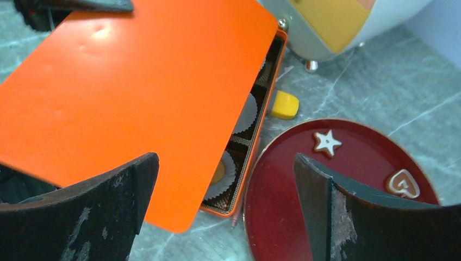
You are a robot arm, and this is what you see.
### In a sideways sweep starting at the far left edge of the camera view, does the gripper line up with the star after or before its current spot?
after

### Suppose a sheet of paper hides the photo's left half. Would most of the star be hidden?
no

